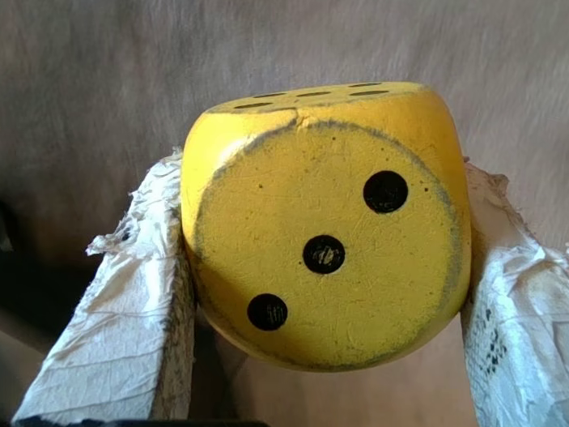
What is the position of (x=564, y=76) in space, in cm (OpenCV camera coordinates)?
(28.8, -14.1, 53.6)

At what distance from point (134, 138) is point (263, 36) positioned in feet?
0.57

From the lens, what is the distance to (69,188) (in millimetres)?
577

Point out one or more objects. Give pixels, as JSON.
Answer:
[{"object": "yellow die", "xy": [324, 225]}]

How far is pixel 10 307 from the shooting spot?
353 mm

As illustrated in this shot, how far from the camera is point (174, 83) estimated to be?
540mm

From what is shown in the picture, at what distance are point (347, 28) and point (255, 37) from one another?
9.3 centimetres

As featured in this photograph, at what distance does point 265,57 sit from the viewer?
0.53m

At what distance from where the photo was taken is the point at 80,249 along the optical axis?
23.55 inches

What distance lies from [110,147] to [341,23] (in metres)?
0.28

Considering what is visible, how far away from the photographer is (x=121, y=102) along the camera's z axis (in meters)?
0.55

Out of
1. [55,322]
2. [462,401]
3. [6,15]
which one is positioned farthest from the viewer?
[462,401]

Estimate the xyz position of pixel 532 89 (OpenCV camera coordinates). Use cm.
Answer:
(25.7, -12.8, 54.0)

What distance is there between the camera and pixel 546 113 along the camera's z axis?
0.55 m

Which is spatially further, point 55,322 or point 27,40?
point 27,40

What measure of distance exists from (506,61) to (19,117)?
1.682 feet

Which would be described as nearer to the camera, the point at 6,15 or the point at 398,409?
the point at 6,15

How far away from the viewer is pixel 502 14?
0.52 meters
